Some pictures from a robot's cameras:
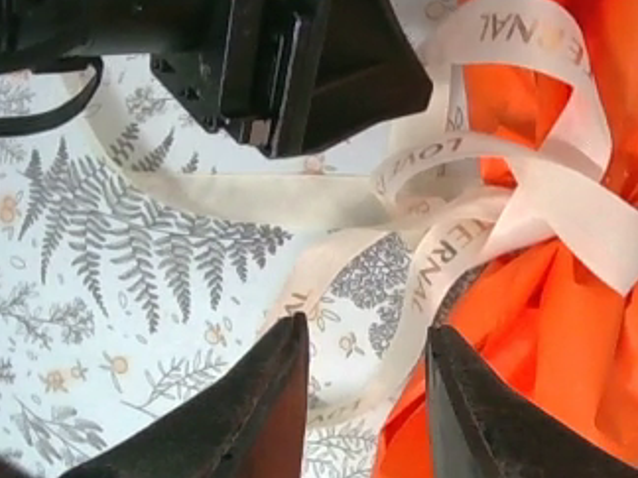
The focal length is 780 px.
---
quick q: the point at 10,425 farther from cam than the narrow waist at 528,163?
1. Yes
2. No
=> 1
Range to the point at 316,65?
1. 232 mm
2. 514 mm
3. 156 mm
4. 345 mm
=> 1
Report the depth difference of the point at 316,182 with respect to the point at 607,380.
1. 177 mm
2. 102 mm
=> 2
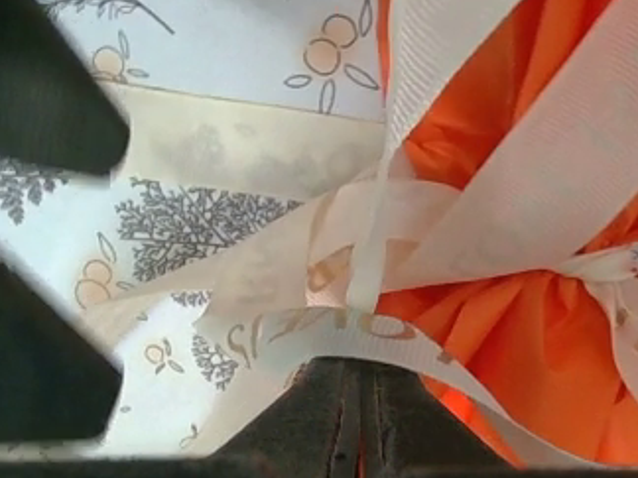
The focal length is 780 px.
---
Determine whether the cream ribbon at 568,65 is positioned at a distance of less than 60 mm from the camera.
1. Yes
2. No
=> 2
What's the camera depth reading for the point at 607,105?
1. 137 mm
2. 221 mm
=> 1
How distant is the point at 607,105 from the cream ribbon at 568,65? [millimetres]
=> 11 mm
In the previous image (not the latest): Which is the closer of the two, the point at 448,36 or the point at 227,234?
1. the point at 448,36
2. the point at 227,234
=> 1
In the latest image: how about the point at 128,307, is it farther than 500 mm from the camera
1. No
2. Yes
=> 1
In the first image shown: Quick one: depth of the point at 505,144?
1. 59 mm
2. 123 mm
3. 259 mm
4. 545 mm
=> 3
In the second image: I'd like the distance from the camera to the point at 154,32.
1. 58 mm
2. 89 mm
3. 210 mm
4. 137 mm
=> 3
